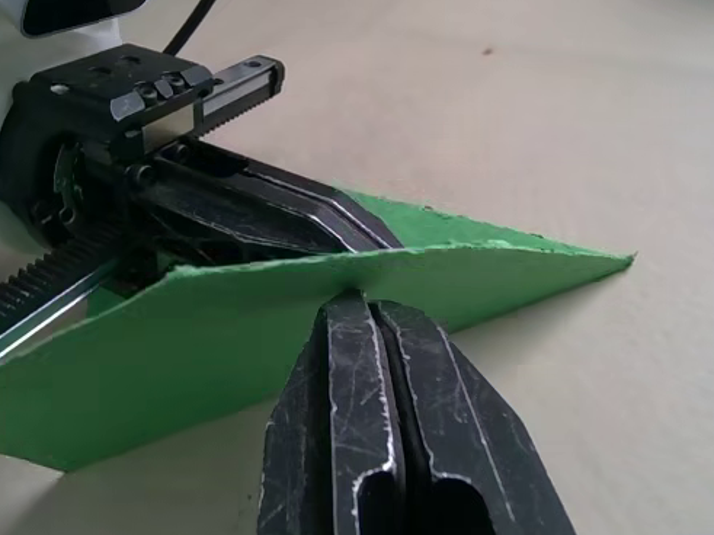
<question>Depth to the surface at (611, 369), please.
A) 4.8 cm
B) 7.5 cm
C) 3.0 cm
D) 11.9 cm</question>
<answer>D</answer>
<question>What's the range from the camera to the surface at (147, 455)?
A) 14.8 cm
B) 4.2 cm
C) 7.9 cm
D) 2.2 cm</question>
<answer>A</answer>
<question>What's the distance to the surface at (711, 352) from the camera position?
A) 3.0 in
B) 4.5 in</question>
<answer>B</answer>
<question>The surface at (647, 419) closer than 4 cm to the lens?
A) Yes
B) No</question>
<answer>B</answer>
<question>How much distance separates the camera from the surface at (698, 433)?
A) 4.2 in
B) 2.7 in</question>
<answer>A</answer>
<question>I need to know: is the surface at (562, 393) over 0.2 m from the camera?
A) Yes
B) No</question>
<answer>B</answer>
